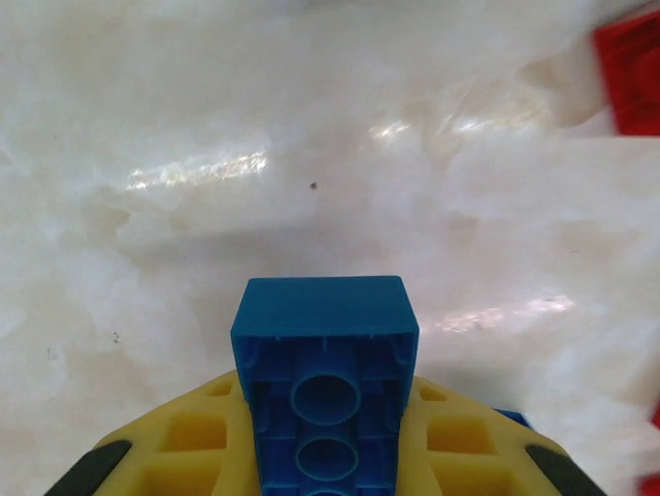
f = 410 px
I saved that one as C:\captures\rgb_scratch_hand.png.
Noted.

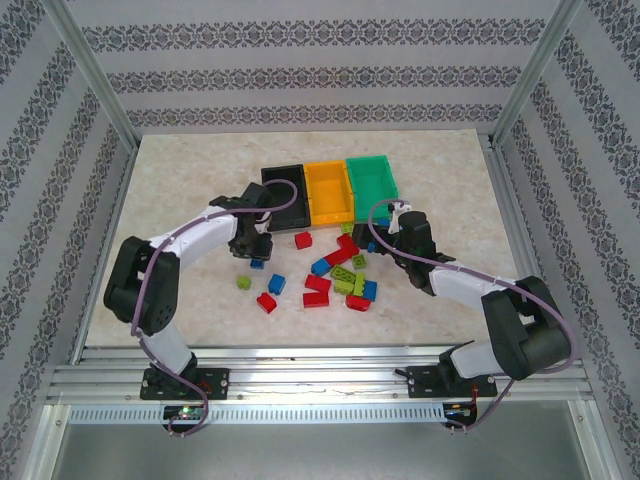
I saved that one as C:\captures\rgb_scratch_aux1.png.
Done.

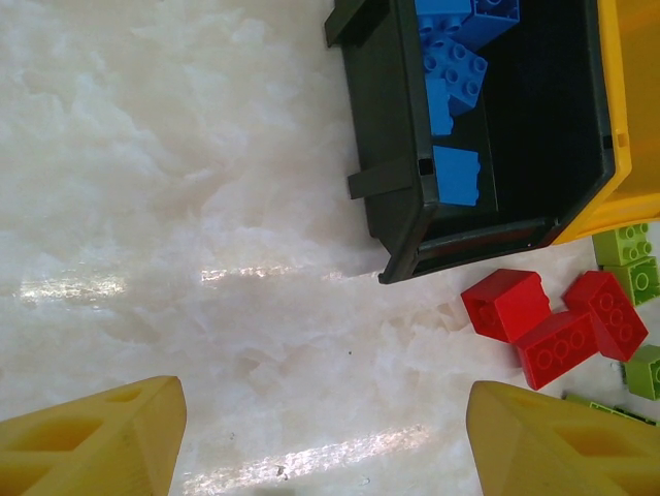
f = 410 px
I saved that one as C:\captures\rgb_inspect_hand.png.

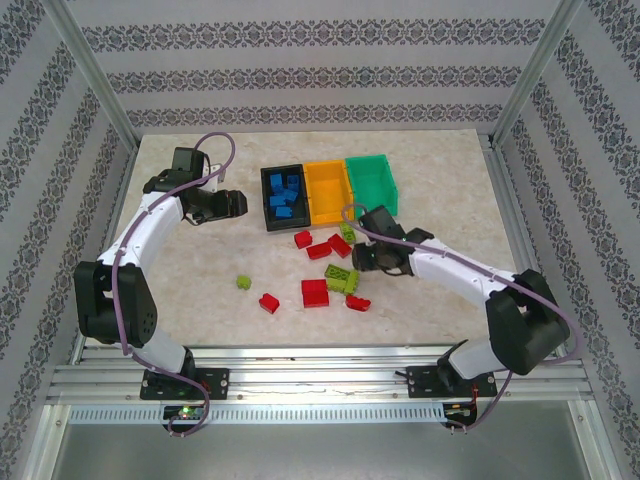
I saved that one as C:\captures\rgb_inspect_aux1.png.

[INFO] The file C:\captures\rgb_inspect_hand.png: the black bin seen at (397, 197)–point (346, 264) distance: 6.3 cm
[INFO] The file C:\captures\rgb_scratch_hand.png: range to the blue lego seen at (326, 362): 7.0 cm
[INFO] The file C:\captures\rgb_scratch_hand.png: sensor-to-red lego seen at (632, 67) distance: 10.5 cm
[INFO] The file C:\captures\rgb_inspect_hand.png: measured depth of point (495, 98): 26.6 cm
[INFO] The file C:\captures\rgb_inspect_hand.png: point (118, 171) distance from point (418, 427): 23.7 cm
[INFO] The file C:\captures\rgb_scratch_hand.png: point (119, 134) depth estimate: 11.5 cm
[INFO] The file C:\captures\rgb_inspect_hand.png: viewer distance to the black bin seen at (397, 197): 19.9 cm
